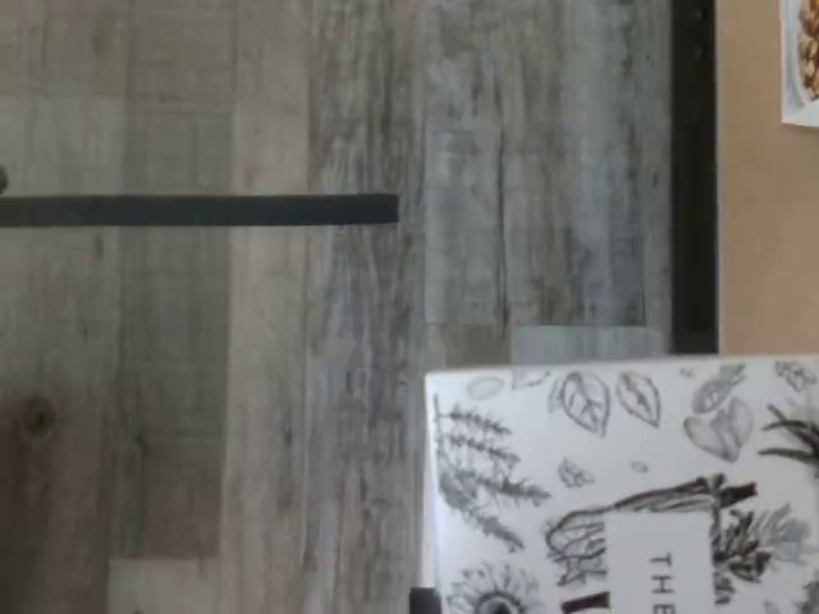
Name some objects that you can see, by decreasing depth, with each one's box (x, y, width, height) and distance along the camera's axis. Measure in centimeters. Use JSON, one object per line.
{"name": "black metal bar", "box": [0, 194, 398, 34], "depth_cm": 47.5}
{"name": "black metal bar", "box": [672, 0, 46, 353], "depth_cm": 44.9}
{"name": "brown cardboard box", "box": [717, 0, 102, 353], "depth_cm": 40.7}

